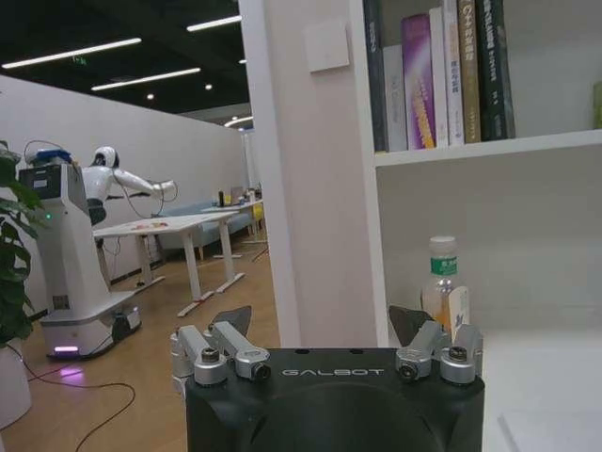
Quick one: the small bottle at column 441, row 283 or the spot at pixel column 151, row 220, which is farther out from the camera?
The spot at pixel column 151, row 220.
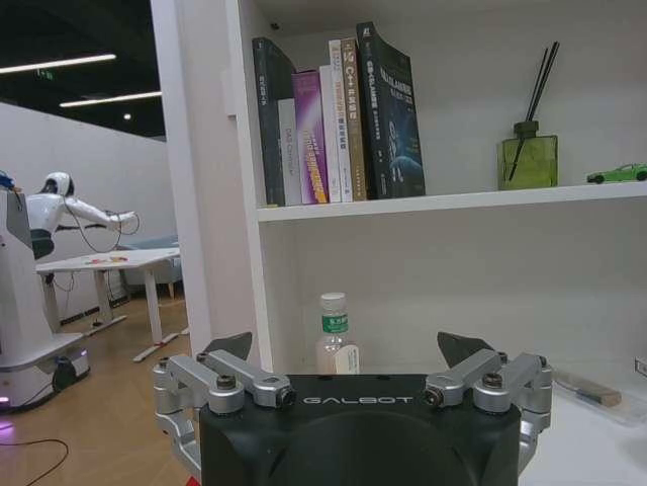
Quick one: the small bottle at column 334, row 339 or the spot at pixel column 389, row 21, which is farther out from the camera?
The spot at pixel column 389, row 21.
